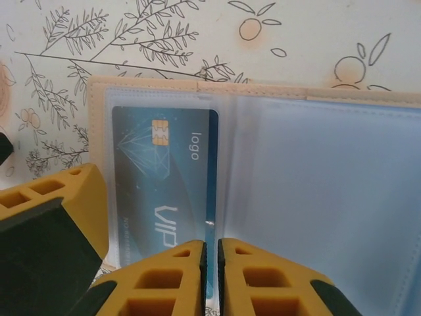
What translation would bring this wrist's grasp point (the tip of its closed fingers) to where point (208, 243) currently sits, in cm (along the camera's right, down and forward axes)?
(-0.2, 0.4, 2.2)

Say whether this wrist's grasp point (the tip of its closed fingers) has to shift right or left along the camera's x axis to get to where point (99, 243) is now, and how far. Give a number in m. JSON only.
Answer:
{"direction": "left", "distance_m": 0.046}

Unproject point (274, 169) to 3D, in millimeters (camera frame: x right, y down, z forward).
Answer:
(25, 5, 103)

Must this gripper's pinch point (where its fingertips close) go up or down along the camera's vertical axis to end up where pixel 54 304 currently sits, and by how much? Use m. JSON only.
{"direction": "down", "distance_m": 0.018}

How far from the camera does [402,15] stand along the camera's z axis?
7.9 centimetres

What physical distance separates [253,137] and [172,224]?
0.05 metres

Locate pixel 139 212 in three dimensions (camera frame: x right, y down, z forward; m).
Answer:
(-0.034, 0.026, 0.125)

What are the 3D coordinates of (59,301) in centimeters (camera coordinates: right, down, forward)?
(-5.4, 5.2, 9.2)

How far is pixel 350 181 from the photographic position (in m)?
0.09

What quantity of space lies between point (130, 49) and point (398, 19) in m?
0.11

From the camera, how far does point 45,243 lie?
0.09m

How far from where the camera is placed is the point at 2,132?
177mm

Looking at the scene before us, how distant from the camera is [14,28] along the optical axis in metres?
0.15

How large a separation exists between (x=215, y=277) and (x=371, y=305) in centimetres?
6.1

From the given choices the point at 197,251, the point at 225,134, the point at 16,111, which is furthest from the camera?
the point at 16,111

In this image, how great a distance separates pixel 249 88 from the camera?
0.10 meters

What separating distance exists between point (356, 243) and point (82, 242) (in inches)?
4.00

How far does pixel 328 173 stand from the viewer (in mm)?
95

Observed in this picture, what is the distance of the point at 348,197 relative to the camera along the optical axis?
9.3 cm

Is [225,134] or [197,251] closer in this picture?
[197,251]

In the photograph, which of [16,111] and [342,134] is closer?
[342,134]

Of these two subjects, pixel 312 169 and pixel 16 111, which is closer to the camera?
pixel 312 169

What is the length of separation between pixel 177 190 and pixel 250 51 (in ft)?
0.21

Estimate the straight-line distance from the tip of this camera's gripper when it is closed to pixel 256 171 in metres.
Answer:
0.04

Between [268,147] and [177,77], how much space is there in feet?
0.17

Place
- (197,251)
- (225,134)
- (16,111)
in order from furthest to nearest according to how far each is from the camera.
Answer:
1. (16,111)
2. (225,134)
3. (197,251)

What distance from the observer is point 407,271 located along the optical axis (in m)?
0.09
